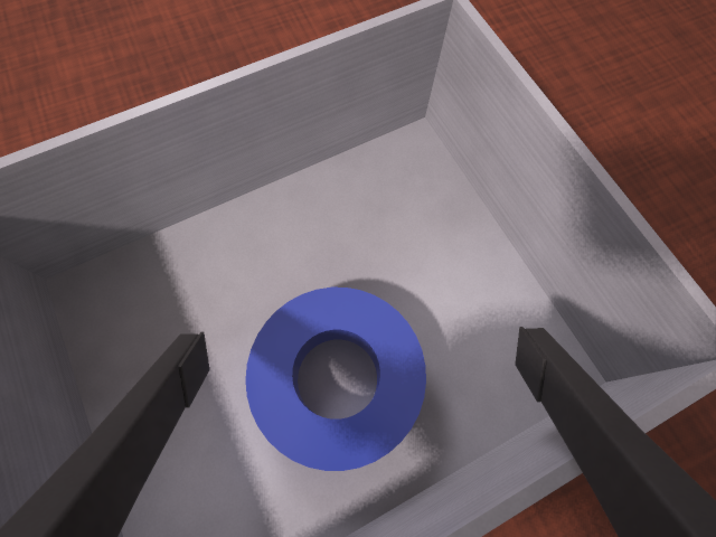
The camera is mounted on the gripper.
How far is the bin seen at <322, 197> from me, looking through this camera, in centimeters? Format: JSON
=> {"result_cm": 21.1}
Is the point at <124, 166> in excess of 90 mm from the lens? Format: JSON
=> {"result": true}
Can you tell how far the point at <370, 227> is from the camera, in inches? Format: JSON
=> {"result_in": 8.1}
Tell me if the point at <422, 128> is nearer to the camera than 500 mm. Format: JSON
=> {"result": true}
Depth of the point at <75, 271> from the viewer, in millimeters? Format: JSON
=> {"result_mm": 196}
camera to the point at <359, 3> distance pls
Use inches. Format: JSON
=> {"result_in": 10.1}
